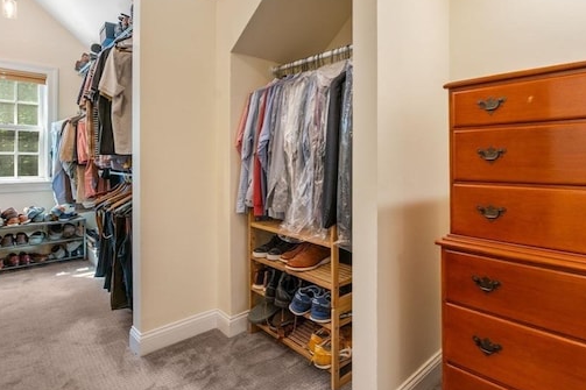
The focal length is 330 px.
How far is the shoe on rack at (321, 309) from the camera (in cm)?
170.0
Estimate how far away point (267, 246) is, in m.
2.153
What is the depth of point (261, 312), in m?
2.039
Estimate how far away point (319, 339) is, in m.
1.770
